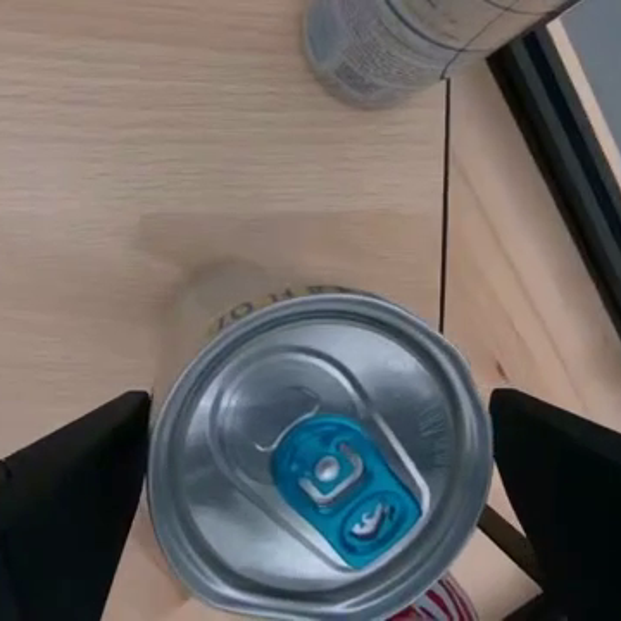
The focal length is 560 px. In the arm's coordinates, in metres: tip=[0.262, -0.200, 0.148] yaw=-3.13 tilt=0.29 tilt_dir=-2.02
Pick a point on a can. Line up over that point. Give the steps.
Can: pixel (321, 454)
Going straight down, the gripper lands at: (326, 408)
Offset right in the picture ≈ -0.005 m
Offset up in the picture ≈ -0.003 m
Picture right, in the arm's axes = (cos(yaw), sin(yaw)) = (cos(-3.13), sin(-3.13)) = (-1.000, -0.012)
Picture up, in the arm's axes = (-sin(yaw), cos(yaw)) = (0.012, -1.000)
Move = offset right × picture right + offset up × picture up = -0.005 × (-1.000, -0.012) + (-0.003) × (0.012, -1.000) = (0.005, 0.003) m
Goal = tip + move = (0.262, -0.200) + (0.005, 0.003) = (0.267, -0.197) m
Length of the move = √(0.005² + 0.003²) = 0.006 m
Lined up to begin with (within 0.02 m)? 0.006 < 0.02, so yes
